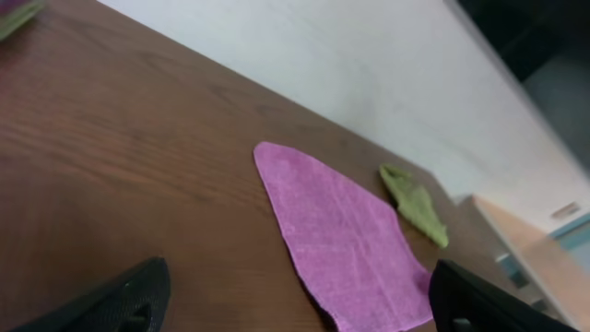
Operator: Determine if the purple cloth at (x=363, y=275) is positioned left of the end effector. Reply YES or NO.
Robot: NO
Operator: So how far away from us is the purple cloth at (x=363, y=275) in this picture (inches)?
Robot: around 16 inches
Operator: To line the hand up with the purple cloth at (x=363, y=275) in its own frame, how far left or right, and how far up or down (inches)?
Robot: 4 inches to the right, then 10 inches down
